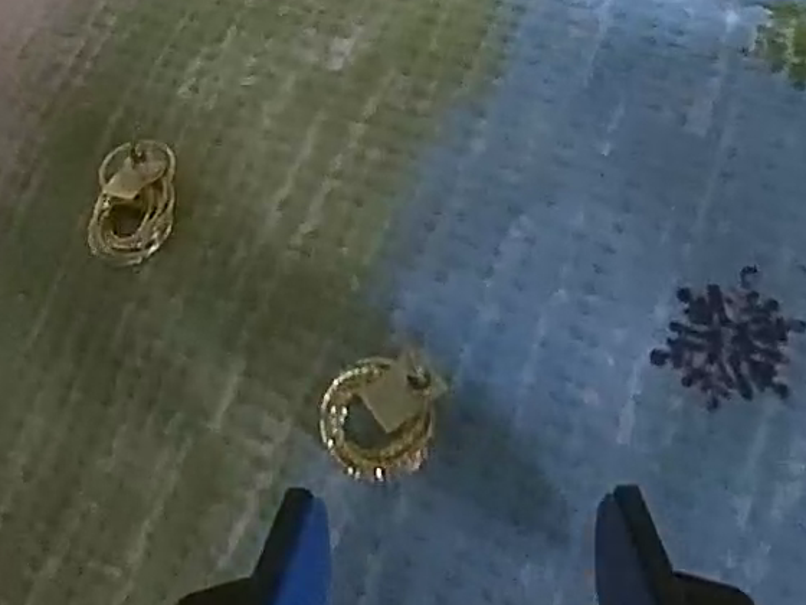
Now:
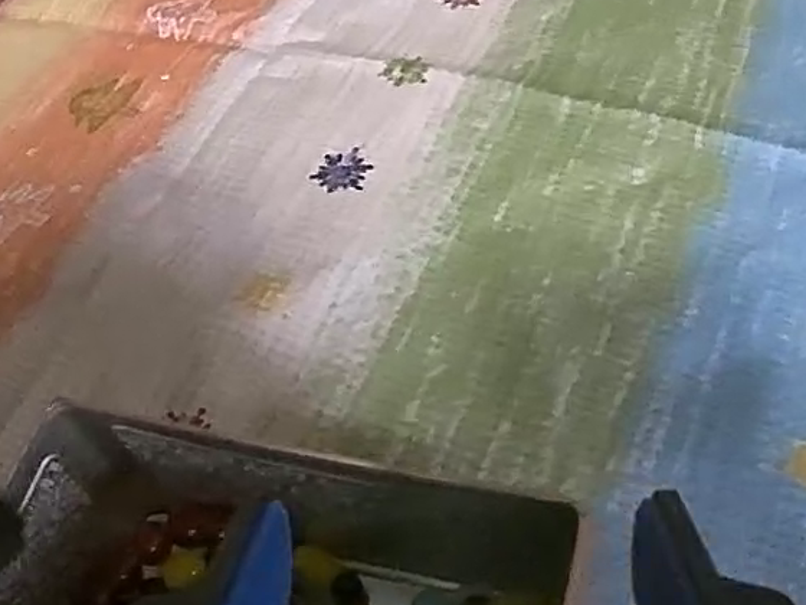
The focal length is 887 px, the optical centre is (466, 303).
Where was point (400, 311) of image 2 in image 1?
out of view
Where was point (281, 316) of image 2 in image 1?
out of view
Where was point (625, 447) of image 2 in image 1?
out of view
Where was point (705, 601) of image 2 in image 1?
on the gripper
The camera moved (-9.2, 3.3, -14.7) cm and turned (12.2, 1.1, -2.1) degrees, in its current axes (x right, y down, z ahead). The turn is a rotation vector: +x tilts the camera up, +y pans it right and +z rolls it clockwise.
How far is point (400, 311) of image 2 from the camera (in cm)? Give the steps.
In image 1: out of view, so can't triangulate
Estimated depth ≈ 30.2 cm
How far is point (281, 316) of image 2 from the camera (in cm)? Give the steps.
In image 1: out of view, so can't triangulate
Estimated depth ≈ 30.4 cm
